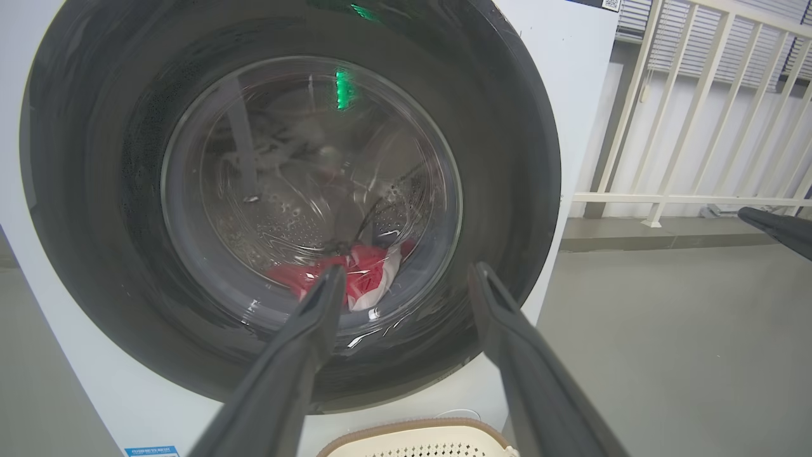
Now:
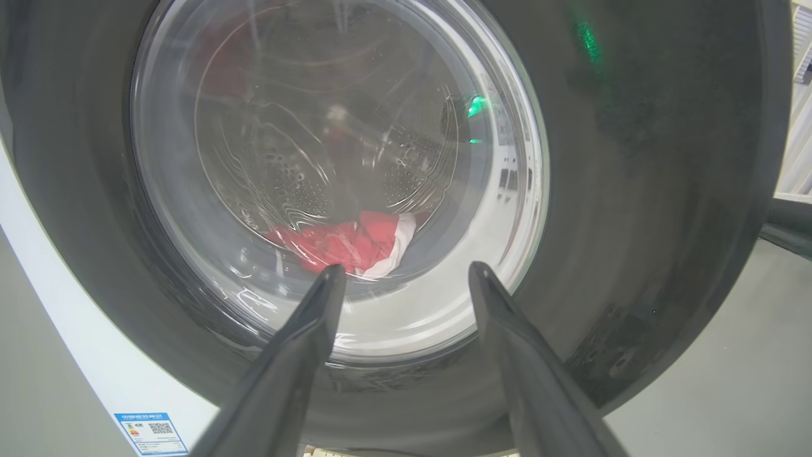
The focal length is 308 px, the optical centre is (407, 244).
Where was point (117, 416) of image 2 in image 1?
[127, 451]
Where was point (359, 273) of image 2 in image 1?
[352, 301]
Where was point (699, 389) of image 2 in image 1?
[694, 399]
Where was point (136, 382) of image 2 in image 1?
[145, 417]
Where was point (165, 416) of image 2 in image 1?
[172, 449]
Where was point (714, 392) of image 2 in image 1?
[709, 402]
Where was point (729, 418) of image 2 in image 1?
[725, 427]
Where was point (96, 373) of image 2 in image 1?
[108, 409]
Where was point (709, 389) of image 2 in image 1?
[704, 399]
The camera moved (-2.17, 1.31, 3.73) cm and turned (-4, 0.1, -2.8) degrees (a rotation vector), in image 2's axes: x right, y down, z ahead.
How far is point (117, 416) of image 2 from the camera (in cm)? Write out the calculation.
Same point in image 1: (127, 451)
Lens distortion: too large to triangulate
Depth ≈ 40.1 cm
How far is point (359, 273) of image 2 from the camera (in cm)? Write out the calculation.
Same point in image 1: (352, 301)
Lens distortion: small
With the camera's turn undone = (352, 301) rotated by (4, -0.1, 2.8) degrees = (350, 276)
Parallax in x = 350 − 359 = -9 px, too small to triangulate
Depth ≈ 39.3 cm
